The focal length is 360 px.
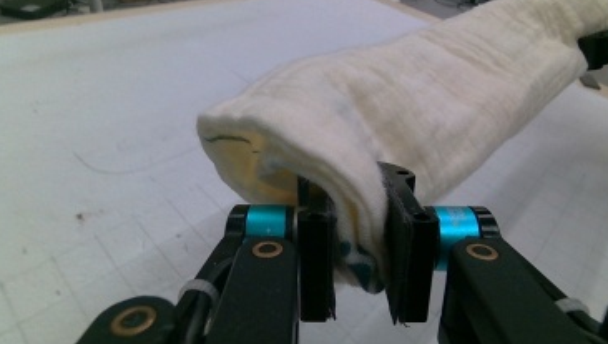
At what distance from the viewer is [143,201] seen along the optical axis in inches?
8.09

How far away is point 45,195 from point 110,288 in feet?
0.247

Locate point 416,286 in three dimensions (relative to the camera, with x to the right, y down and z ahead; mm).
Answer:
(24, 24, 76)

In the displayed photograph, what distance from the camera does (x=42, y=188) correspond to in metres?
0.205

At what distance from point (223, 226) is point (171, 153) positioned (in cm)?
7.1

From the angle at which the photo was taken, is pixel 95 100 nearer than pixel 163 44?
Yes

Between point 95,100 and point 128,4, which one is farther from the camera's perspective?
point 128,4

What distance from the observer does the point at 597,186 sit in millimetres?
268

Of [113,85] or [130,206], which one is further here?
[113,85]

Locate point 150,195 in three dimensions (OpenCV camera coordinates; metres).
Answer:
(-0.088, 0.013, 0.210)

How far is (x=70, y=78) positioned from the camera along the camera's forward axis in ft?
0.949

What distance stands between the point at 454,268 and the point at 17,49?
0.386m

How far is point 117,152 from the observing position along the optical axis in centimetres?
23.4

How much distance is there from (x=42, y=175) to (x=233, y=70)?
0.575ft

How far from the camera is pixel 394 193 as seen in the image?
3.49 inches

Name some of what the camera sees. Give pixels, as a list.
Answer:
- cloth (431, 102)

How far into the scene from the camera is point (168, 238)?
18.9 cm

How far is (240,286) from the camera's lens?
6.1cm
